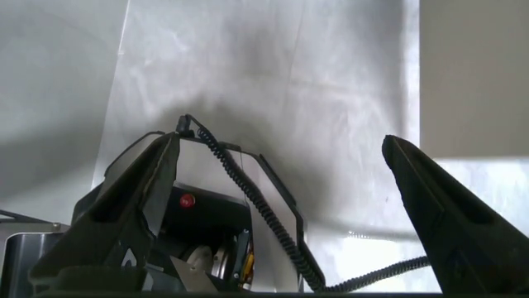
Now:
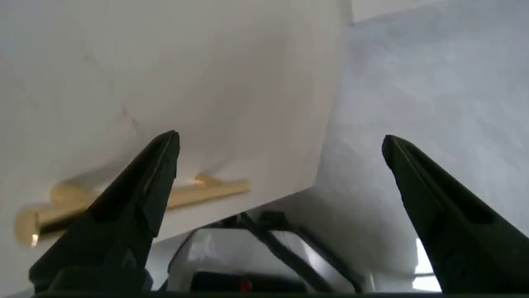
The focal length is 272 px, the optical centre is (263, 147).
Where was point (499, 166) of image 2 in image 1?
[512, 167]
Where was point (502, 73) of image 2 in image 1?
out of view
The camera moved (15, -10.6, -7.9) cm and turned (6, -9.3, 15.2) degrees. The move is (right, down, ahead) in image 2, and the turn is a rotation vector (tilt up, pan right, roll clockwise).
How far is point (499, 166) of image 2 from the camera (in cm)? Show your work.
In image 1: (512, 167)
Lens distortion: small
Without the rotation = (512, 167) rotated by (-6, 9.3, -15.2) degrees = (608, 116)
Shift in x = 608 - 499 = 109 px
Pixels from centre = 608 - 263 = 345 px
Depth = (focal length * move right - pixels from centre * move ahead) / shift = (272 * 15 - 345 * (-7.9)) / 109 = (4080 - (-2725.5)) / 109 = 6805.5 / 109 = 62.4 cm
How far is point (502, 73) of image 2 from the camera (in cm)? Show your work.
In image 1: out of view, so can't triangulate
Estimated depth: about 62.5 cm
